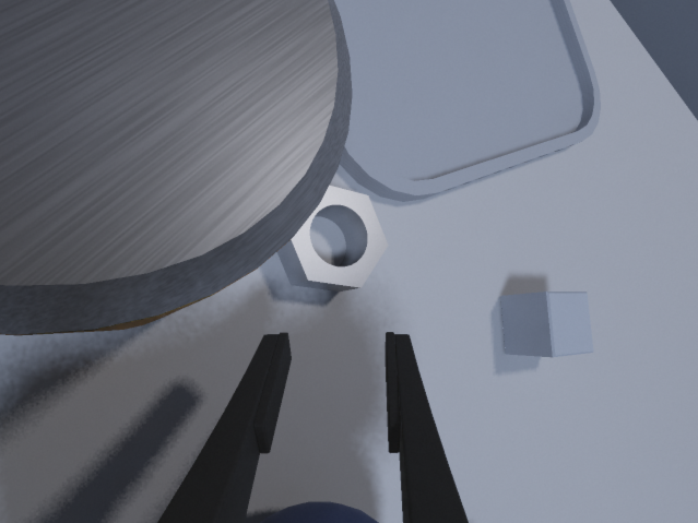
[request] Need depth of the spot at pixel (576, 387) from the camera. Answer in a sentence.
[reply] The spot at pixel (576, 387) sits about 9.5 inches away.
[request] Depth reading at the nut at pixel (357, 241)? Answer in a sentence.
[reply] It's 7.0 inches away.
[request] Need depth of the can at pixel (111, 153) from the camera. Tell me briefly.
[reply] Roughly 1.6 inches.
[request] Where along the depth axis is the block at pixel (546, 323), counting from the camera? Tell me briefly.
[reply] Roughly 7.8 inches from the viewpoint.
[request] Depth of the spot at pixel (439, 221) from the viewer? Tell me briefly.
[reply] Depth: 8.4 inches.
